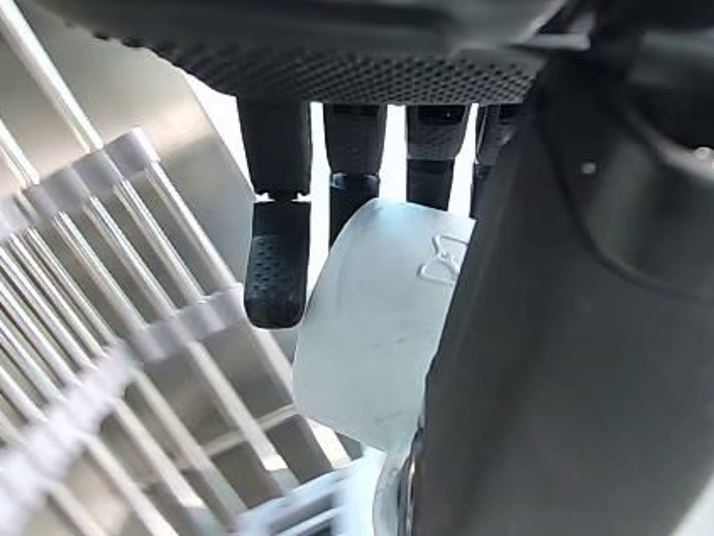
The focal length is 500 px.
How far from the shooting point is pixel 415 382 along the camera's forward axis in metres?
0.116

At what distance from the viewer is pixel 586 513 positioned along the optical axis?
0.191 feet

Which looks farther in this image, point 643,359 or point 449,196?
point 449,196

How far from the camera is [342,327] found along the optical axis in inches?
4.94

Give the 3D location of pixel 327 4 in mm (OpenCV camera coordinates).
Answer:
(-3, -25, 47)

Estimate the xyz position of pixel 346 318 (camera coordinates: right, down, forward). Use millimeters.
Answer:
(-2, 12, 126)

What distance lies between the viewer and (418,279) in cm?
12.5

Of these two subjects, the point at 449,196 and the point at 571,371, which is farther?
the point at 449,196

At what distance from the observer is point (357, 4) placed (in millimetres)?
46

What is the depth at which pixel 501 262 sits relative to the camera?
0.177ft

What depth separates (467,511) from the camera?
6.6cm

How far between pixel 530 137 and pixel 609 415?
0.030 meters

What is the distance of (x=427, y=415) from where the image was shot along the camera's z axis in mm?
74

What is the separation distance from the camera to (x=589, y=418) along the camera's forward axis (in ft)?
0.173

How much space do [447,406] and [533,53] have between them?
4.4cm

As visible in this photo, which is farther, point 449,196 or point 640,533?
point 449,196

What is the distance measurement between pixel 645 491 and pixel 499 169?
0.039 m

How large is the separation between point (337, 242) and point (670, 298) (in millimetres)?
99

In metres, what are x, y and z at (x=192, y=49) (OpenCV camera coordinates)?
(-0.023, -0.031, 0.072)

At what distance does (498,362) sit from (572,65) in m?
0.032
